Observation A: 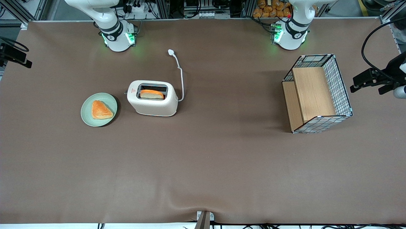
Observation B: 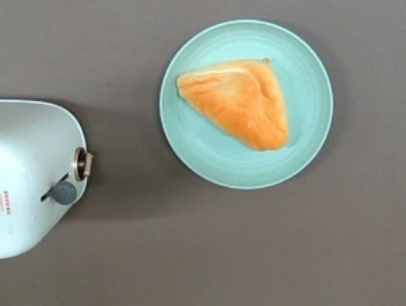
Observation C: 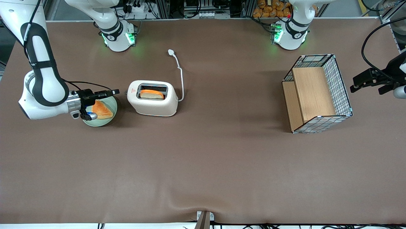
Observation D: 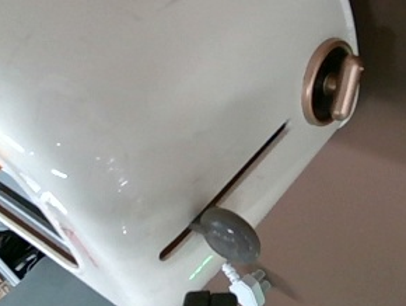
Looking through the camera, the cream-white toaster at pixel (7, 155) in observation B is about 51.8 centimeters away.
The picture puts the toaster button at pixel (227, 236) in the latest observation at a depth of 18.4 centimeters.
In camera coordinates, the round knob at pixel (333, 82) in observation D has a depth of 23.0 centimeters.
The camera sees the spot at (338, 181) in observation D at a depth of 35.8 centimeters.
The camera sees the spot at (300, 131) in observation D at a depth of 23.2 centimeters.
